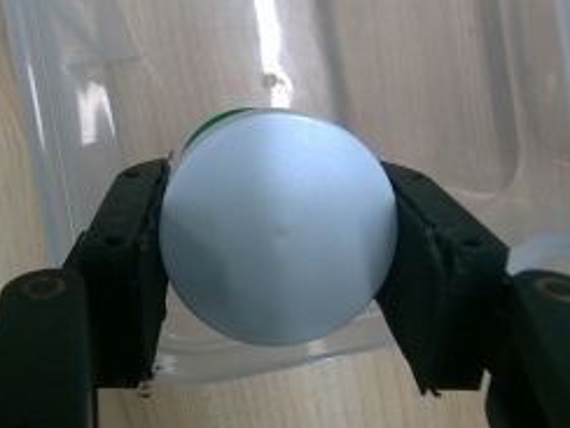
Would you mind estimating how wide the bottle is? 40 mm.
